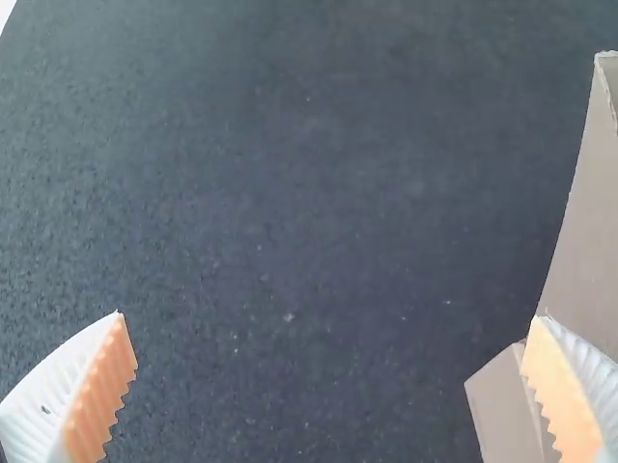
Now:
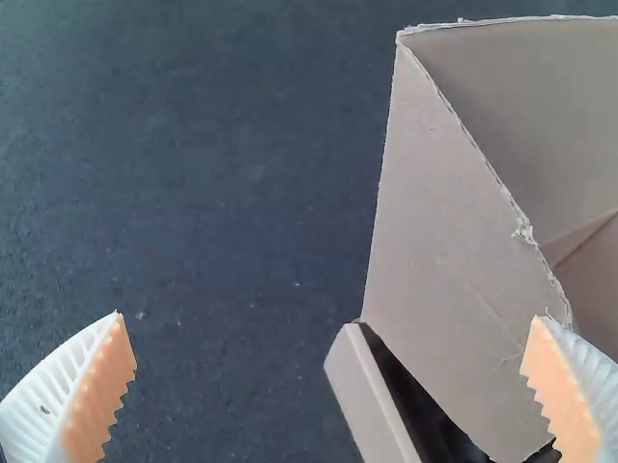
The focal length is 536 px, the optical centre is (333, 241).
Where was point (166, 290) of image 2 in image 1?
[318, 295]
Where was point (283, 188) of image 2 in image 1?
[441, 207]
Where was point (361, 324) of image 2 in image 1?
[525, 345]
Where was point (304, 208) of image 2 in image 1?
[460, 229]
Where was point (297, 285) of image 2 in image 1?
[449, 303]
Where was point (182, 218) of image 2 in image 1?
[340, 225]
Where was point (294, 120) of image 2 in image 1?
[452, 140]
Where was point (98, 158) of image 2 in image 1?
[252, 154]
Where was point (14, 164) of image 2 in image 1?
[154, 148]
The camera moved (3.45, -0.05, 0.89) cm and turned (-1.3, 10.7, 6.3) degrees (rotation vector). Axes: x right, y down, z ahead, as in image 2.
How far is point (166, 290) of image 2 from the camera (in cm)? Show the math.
Match in image 1: (318, 295)
Lens distortion: too large to triangulate
Depth by eye ≈ 30.0 cm
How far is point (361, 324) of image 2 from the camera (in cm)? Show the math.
Match in image 1: (525, 345)
Lens distortion: too large to triangulate
Depth by eye ≈ 21.4 cm
